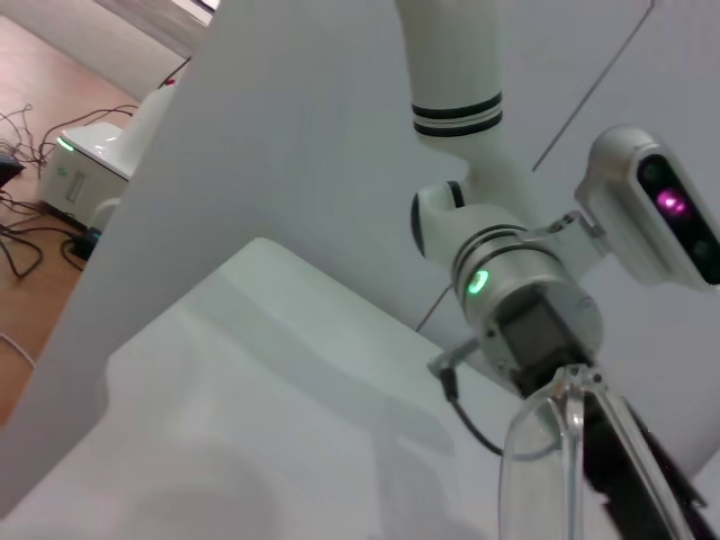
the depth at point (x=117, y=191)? 2046 millimetres
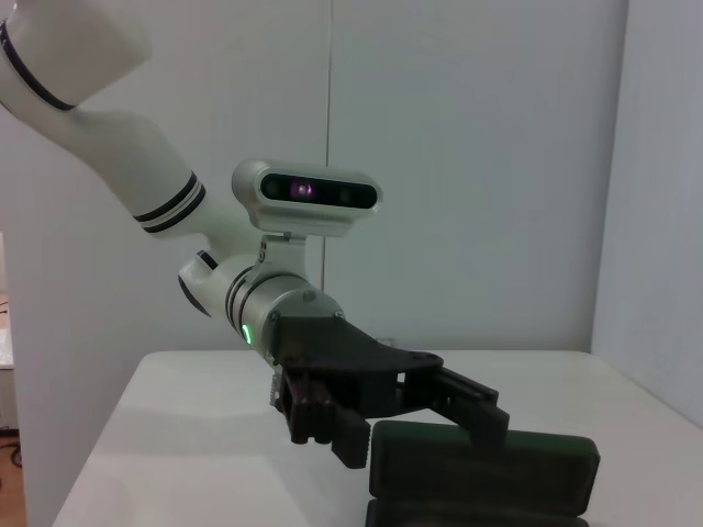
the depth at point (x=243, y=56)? 787 millimetres
